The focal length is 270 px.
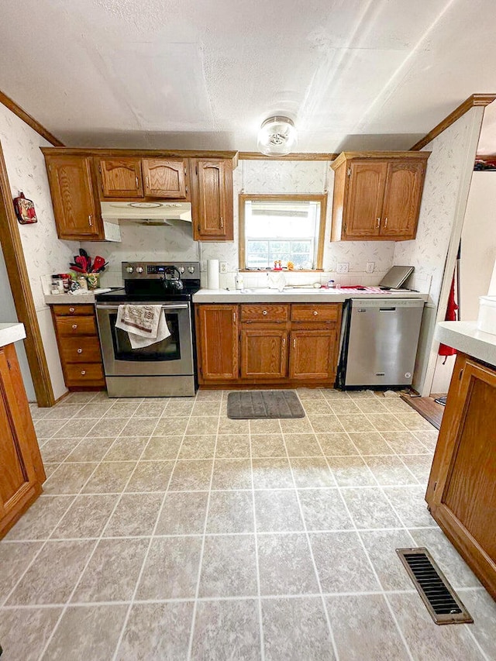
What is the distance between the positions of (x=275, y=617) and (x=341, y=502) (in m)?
0.65

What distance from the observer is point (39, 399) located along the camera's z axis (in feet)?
8.00

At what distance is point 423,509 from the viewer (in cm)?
144

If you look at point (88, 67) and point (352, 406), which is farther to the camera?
point (352, 406)

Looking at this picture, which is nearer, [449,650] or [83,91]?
[449,650]

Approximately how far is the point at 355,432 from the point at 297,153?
2.74 meters

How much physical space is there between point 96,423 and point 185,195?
7.11ft

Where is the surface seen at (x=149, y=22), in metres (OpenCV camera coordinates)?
(-0.49, -1.55, 1.37)

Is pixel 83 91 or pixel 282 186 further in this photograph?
pixel 282 186

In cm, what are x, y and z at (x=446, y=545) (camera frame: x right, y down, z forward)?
(92, 99, 126)

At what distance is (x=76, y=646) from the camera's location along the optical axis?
3.04 ft

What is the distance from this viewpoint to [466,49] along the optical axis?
1540mm

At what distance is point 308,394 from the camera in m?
2.70

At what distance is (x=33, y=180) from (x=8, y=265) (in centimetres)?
80

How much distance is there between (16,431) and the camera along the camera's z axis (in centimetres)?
137

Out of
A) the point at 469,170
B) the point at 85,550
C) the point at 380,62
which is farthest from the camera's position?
the point at 469,170

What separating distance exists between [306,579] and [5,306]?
2772mm

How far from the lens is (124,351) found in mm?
2537

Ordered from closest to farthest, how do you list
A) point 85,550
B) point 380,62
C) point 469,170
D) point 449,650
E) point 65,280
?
1. point 449,650
2. point 85,550
3. point 380,62
4. point 469,170
5. point 65,280

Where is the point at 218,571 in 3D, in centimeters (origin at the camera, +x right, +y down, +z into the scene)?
(-12, 102, 115)

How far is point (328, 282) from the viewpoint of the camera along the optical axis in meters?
3.09

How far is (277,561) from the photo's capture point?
1.19 metres

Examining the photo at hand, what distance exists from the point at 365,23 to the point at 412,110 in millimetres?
1044
